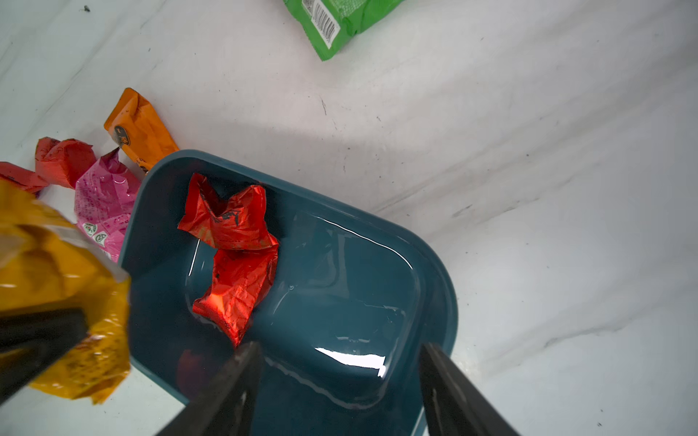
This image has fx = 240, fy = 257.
Input: The red sachet at [66, 158] sits on which side of the fingers, left or right?
Output: Left.
Input: Lateral shift needed to align the end effector with the green snack packet?
Output: 0.009 m left.
Input: left or right of the jaws: the red bag at [243, 270]
Output: Left.
Input: In the approach direction, what's the distance between the fingertips and the red sachet at [66, 158]?
Output: 0.190 m.
